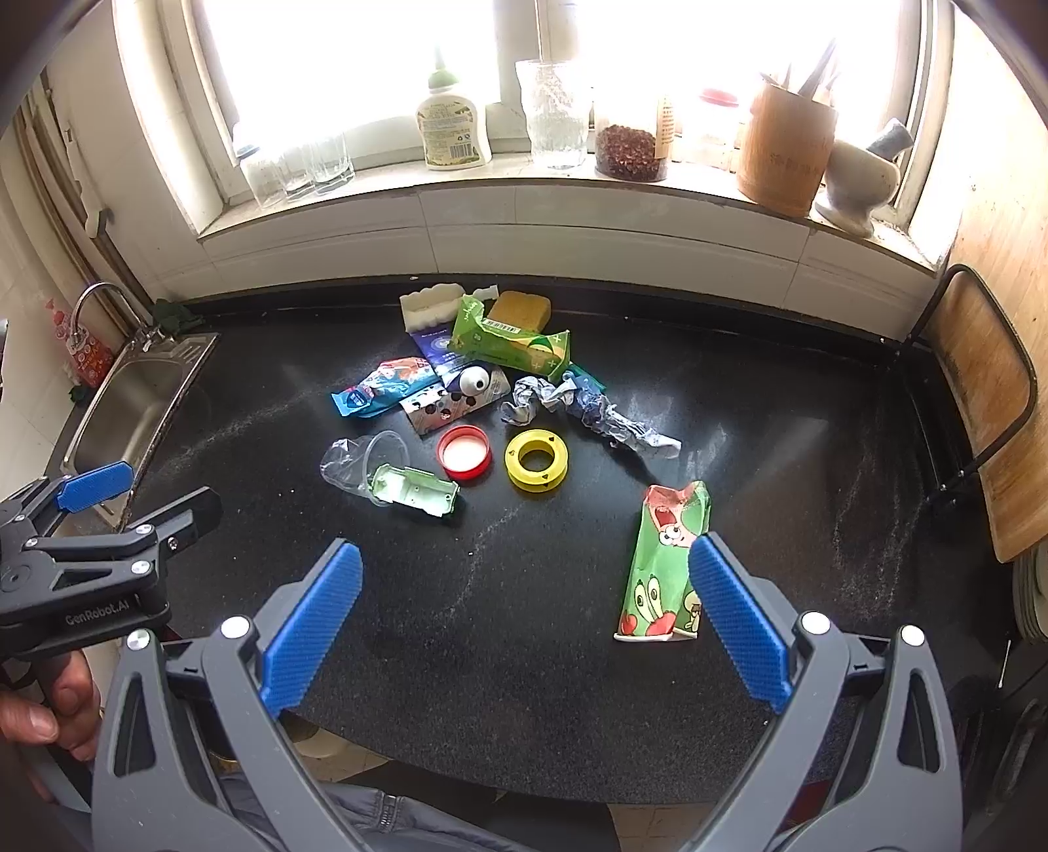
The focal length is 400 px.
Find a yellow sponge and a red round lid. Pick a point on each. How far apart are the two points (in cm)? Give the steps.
Yellow sponge: pixel (525, 312), depth: about 44.9 cm
Red round lid: pixel (464, 451), depth: about 38.4 cm
Gap in the image plane: about 16.6 cm
Depth gap = 44.9 - 38.4 = 6.5 cm
Straight-line distance = sqrt(gap in the image plane^2 + depth gap^2) = sqrt(16.6^2 + 6.5^2) = 17.8 cm
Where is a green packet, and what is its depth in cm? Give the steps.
Pixel: (504, 344)
Opposite edges: (455, 321), (569, 357)
Size in pixels = sqrt((569 - 455)^2 + (357 - 321)^2) = 120 px
True size: about 12.1 cm
Distance = focal length * true size / size in pixels = 400 * 12.1 / 120 = 40.3 cm
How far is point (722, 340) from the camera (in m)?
0.450
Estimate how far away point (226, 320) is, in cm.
57.8
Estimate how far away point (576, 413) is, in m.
0.386
